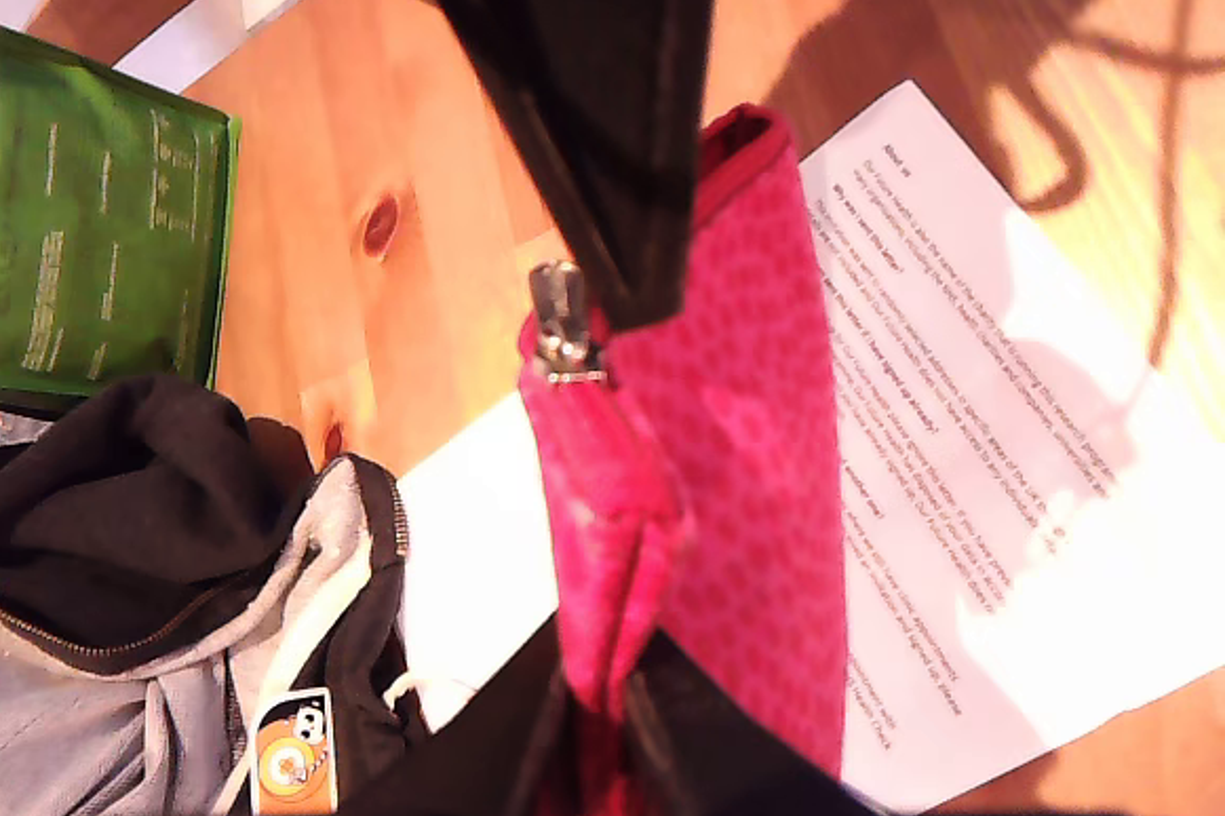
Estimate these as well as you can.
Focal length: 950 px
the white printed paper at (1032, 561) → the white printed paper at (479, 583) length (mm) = 213
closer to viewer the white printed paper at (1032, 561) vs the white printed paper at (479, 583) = white printed paper at (1032, 561)
